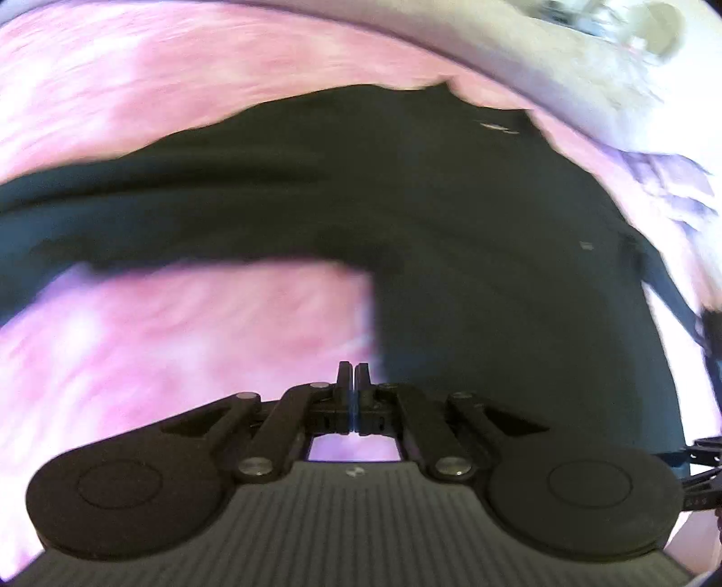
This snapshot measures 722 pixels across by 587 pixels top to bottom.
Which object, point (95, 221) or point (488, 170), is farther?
point (488, 170)

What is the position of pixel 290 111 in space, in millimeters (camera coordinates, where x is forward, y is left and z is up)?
(268, 56, 160)

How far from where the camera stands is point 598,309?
0.31 m

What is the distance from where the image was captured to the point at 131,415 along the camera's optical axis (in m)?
0.14

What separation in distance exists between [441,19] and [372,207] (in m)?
0.43

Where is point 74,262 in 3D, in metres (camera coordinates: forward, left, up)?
(0.157, 0.176, 0.017)

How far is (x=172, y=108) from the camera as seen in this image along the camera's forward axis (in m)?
0.24

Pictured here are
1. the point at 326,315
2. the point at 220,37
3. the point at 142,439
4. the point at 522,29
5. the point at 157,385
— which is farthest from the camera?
the point at 522,29

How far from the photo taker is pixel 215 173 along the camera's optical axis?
0.21 metres

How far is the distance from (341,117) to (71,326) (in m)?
0.28

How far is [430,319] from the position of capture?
227 millimetres

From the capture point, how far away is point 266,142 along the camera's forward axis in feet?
0.79

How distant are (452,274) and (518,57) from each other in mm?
509

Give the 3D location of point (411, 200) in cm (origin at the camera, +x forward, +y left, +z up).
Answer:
(26.8, -4.8, 7.4)

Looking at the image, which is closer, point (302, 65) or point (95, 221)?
point (95, 221)

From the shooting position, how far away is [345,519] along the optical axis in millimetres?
47

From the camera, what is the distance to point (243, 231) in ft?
0.68

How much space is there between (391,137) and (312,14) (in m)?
0.31

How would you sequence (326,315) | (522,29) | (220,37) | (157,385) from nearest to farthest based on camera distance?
1. (157,385)
2. (326,315)
3. (220,37)
4. (522,29)

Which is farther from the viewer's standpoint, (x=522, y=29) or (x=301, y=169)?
(x=522, y=29)

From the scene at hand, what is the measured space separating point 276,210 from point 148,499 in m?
0.20

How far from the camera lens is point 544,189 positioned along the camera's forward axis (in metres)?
0.37

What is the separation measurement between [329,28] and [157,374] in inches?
19.48
